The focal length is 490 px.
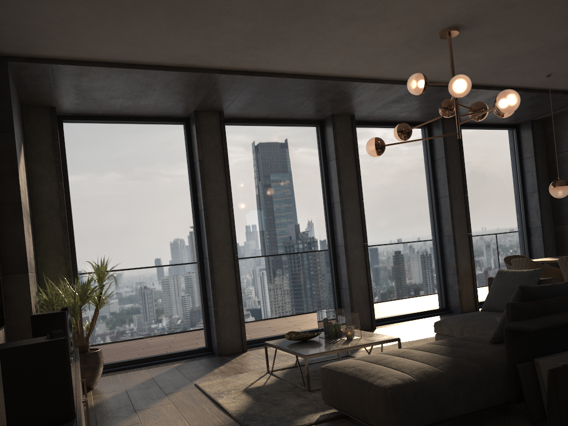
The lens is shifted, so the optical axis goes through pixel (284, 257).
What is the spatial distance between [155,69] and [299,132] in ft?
8.65

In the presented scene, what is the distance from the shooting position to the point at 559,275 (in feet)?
18.2

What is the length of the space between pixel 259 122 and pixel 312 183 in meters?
1.11

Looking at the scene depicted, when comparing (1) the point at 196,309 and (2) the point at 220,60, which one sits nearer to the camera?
(2) the point at 220,60

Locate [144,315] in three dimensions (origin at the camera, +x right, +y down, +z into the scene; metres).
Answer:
(-1.69, 0.70, 5.93)

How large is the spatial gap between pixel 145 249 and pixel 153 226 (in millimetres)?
304

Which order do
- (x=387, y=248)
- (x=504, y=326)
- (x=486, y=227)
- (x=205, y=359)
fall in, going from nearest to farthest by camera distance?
(x=504, y=326) < (x=205, y=359) < (x=387, y=248) < (x=486, y=227)

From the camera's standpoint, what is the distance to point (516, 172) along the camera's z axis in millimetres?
8462

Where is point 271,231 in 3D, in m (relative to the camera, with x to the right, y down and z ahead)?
(-0.17, -0.36, 6.63)

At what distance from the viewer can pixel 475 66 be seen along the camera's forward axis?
556cm

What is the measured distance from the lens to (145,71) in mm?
4660

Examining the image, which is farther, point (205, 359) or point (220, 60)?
point (205, 359)

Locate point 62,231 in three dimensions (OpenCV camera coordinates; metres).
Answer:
(-2.42, -0.29, 5.37)

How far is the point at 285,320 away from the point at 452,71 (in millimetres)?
3672

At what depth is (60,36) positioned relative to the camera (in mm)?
3920

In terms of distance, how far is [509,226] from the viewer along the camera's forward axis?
27.4 feet

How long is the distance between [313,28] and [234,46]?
0.74 meters

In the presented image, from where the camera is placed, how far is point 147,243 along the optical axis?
5.98 m

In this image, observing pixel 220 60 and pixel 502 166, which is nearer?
pixel 220 60

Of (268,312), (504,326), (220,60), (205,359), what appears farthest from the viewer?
(268,312)

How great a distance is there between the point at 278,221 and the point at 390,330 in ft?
6.93

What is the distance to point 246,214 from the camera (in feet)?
21.3

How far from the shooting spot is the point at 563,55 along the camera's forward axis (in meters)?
5.49
